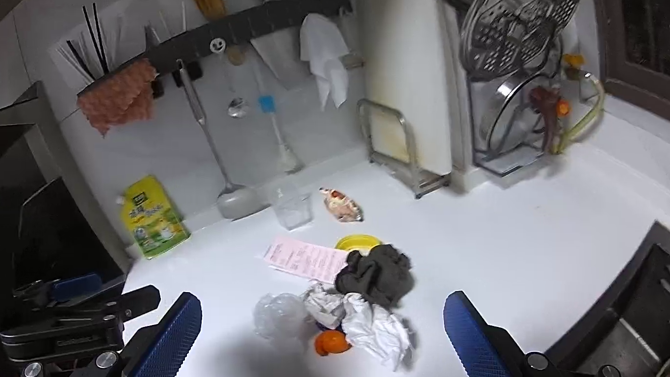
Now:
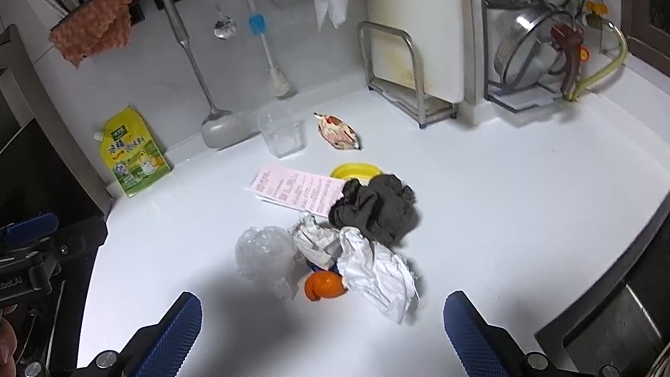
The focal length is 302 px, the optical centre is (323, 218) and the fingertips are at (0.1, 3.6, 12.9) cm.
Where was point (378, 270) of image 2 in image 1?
[377, 328]
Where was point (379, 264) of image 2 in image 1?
[378, 323]
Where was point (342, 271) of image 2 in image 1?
[346, 330]
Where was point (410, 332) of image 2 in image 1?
out of view
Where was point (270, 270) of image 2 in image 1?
[285, 330]
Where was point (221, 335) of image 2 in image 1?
out of view
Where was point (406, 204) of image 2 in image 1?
[401, 270]
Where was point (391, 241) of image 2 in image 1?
[388, 303]
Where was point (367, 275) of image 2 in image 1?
[367, 333]
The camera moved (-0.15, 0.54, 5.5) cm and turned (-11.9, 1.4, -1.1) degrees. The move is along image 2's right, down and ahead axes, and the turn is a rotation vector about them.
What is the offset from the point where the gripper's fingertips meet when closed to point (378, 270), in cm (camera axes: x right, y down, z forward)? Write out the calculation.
In image 1: (377, 328)
Lens distortion: too large to triangulate
Depth by eye: about 27.6 cm
Right of the camera: about 5.2 cm
Down from the camera: about 4.9 cm
Offset = (right, down, depth) - fingertips = (5.2, 4.9, 27.6) - (0.1, 3.6, 12.9) = (5.1, 1.3, 14.7) cm
Between the fingers? no
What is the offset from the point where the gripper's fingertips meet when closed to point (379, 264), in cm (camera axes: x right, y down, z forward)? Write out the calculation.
In image 1: (378, 323)
Lens distortion: too large to triangulate
Depth by eye: about 28.0 cm
Right of the camera: about 5.4 cm
Down from the camera: about 4.4 cm
Offset = (right, down, depth) - fingertips = (5.4, 4.4, 28.0) - (0.1, 3.6, 12.9) = (5.3, 0.8, 15.1) cm
Between the fingers? no
